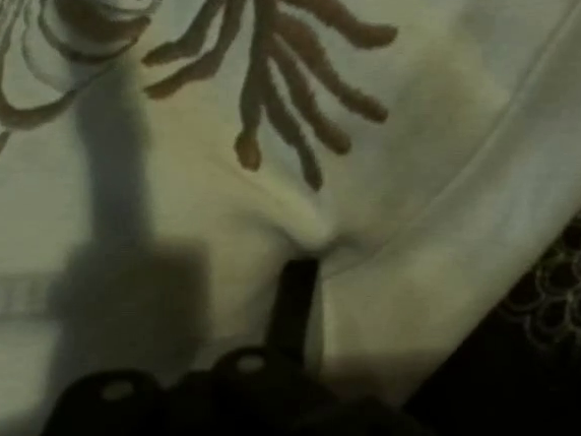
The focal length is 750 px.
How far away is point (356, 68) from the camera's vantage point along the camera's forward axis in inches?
5.31

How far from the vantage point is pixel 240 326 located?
0.143 meters

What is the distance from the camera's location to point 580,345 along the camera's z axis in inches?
5.29

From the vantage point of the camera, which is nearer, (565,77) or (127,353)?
(565,77)

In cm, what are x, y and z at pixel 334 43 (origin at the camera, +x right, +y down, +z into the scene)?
(0.8, -3.2, 13.7)

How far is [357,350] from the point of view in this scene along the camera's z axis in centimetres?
13.4

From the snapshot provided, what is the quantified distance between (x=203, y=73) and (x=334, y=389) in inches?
2.64

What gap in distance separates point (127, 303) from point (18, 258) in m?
0.026

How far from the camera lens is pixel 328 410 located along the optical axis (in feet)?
0.317

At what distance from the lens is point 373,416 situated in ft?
0.308

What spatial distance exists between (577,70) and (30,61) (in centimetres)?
12.4

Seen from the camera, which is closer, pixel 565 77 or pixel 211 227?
pixel 565 77

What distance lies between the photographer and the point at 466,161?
0.127 metres

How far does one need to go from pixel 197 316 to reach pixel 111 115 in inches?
1.82

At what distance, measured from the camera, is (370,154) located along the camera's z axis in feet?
0.443

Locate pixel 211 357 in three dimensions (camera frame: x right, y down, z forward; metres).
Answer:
(-0.014, 0.026, 0.142)

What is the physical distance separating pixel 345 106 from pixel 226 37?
3.1cm

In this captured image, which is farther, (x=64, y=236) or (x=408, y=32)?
(x=64, y=236)

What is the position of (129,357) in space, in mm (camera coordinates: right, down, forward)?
(-30, 26, 145)

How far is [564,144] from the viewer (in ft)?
0.398
